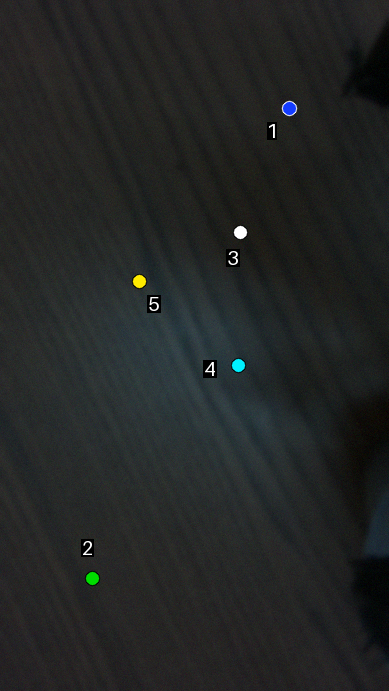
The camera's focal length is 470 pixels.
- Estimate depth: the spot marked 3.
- ~7.2 inches
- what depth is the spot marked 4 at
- ~7.4 inches
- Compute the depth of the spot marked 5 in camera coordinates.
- ~7.3 inches
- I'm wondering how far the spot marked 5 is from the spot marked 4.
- ~2.1 inches
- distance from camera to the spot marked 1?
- ~7.0 inches
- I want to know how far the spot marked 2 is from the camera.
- ~7.9 inches
